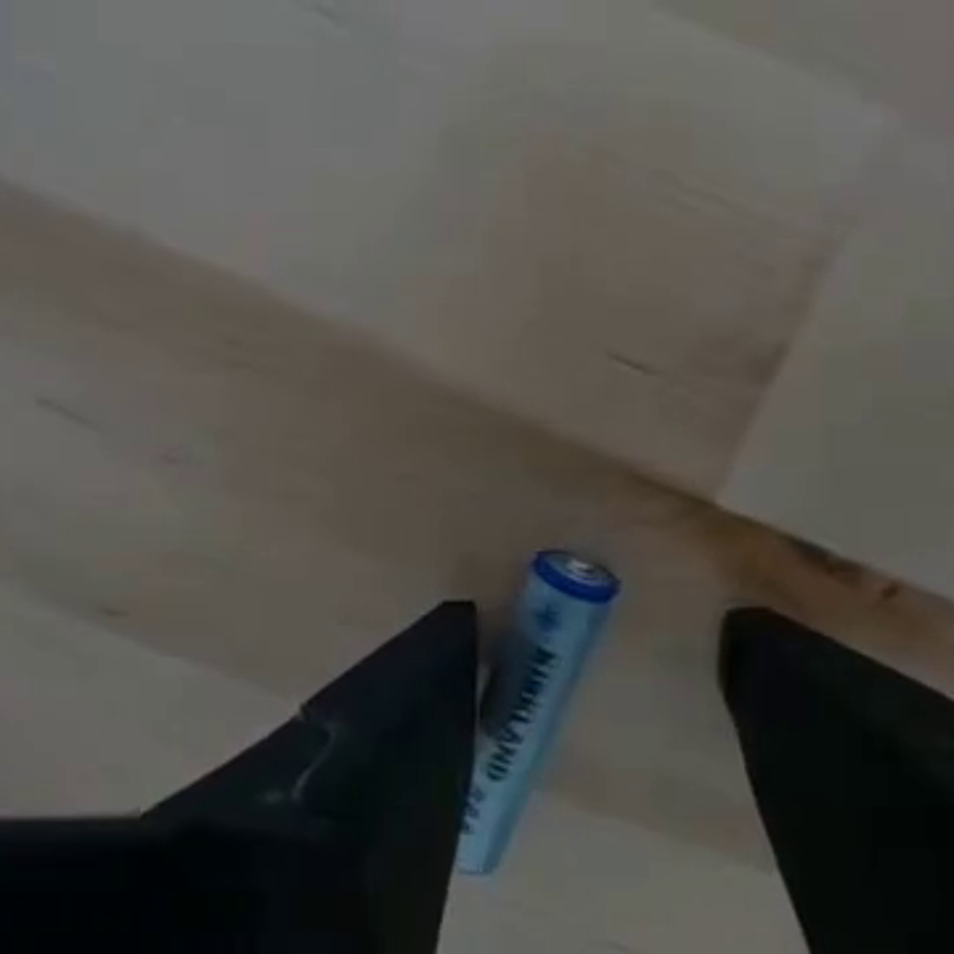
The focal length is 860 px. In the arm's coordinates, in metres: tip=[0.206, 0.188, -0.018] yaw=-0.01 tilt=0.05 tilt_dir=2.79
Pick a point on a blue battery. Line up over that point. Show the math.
Blue battery: at (528, 695)
Where the gripper would land: (610, 628)
Error right in the image: about -0.010 m
Error up in the image: about -0.003 m
Image right, in the arm's axes = (cos(yaw), sin(yaw)) = (cos(-0.01), sin(-0.01)) = (1.000, -0.010)
Image up, in the arm's axes = (-sin(yaw), cos(yaw)) = (0.010, 1.000)
Move = error right * image right + error up * image up = -0.010 * (1.000, -0.010) + (-0.003) * (0.010, 1.000) = (-0.010, -0.003) m
Goal = tip + move = (0.206, 0.188) + (-0.010, -0.003) = (0.196, 0.185) m
Length of the move = sqrt((-0.010)^2 + (-0.003)^2) = 0.010 m
Lined up already (within 0.02 m)? 0.010 < 0.02, so yes
